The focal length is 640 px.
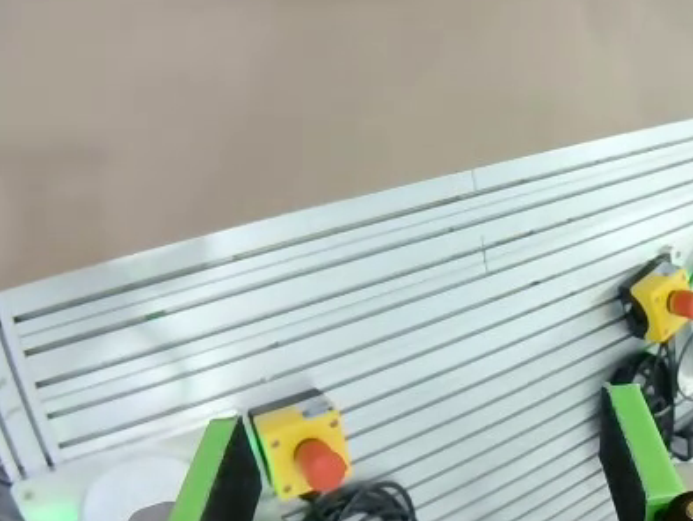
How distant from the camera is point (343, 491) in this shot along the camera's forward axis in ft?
2.152

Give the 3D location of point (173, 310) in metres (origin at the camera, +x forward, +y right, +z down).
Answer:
(0.562, -0.157, 0.045)

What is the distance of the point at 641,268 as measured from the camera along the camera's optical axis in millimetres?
783

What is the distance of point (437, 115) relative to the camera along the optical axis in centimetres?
47.7

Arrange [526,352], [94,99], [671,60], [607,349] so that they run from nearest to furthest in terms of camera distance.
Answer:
[94,99] → [671,60] → [526,352] → [607,349]

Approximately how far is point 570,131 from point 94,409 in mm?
496

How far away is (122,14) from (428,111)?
0.771ft

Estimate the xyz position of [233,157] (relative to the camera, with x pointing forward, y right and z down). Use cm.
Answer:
(42.2, -7.7, -6.8)

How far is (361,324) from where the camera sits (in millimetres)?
636

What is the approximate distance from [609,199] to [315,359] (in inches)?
16.22

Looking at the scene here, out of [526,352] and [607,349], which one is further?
[607,349]

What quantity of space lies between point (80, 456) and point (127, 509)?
6.8 cm

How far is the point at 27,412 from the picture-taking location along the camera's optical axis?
0.521m

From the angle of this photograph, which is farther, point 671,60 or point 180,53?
point 671,60

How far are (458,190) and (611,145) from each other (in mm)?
232

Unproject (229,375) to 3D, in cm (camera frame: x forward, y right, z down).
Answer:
(59.0, -11.1, 10.8)

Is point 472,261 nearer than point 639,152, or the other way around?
point 472,261

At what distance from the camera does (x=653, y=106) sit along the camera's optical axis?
1.866ft

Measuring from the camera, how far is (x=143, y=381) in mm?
559

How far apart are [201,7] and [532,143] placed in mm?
289

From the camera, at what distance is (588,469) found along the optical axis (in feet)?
2.643

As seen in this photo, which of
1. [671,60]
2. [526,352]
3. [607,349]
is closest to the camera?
[671,60]

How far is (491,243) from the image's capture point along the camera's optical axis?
0.682 metres
